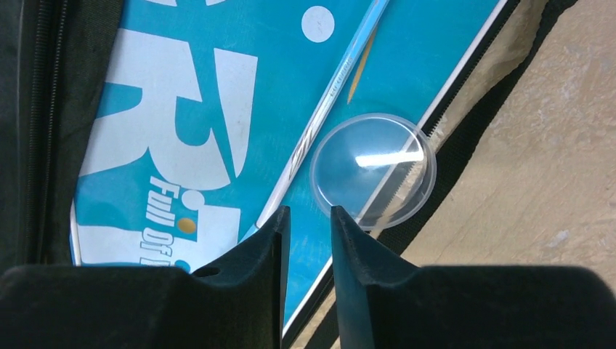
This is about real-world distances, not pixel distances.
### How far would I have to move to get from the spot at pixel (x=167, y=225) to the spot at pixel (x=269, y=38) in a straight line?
Around 126 mm.

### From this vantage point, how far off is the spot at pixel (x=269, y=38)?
Roughly 152 mm from the viewpoint.

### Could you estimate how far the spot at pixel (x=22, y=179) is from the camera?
About 182 mm from the camera.

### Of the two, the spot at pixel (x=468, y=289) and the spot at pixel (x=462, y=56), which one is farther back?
I'd go with the spot at pixel (x=462, y=56).

